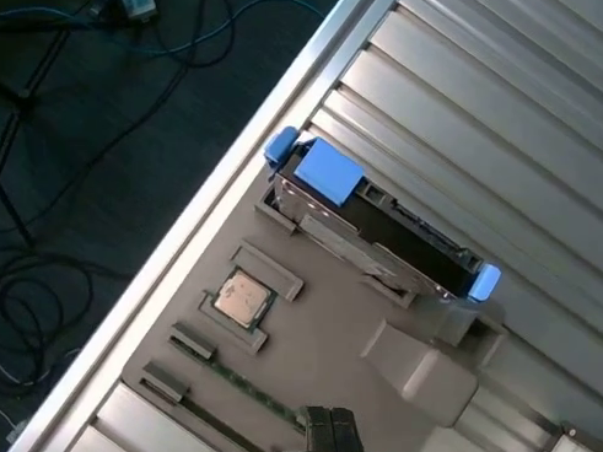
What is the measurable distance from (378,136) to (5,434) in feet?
4.124

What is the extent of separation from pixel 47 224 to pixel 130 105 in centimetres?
36.3

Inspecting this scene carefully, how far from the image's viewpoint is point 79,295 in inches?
46.65

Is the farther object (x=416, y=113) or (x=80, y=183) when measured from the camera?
(x=80, y=183)

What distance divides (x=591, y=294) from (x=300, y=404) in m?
0.244

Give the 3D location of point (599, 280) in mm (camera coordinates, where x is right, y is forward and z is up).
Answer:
(236, 384, -43)

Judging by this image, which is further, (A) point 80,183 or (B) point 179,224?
(A) point 80,183

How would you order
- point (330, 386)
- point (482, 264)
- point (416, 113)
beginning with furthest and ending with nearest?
point (416, 113) → point (330, 386) → point (482, 264)

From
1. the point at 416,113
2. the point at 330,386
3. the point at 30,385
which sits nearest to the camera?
the point at 330,386

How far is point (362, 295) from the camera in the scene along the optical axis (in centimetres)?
36.6

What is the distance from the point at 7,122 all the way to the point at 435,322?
121.3cm

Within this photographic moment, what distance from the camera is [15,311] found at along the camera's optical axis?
1.180 m

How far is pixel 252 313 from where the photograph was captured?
0.353 metres

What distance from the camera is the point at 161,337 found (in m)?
0.359

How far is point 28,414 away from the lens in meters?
1.168

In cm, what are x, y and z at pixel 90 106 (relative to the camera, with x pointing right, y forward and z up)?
(-53.1, 121.4, 30.0)

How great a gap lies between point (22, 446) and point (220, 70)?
1042 mm

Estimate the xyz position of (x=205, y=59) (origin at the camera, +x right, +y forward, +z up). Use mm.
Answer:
(-243, 1235, 421)

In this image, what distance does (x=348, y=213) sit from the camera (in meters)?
0.222

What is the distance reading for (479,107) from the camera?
0.389 m

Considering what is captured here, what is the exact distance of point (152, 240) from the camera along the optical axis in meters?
1.196

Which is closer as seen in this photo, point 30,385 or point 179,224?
point 179,224

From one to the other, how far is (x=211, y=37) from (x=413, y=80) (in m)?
0.977
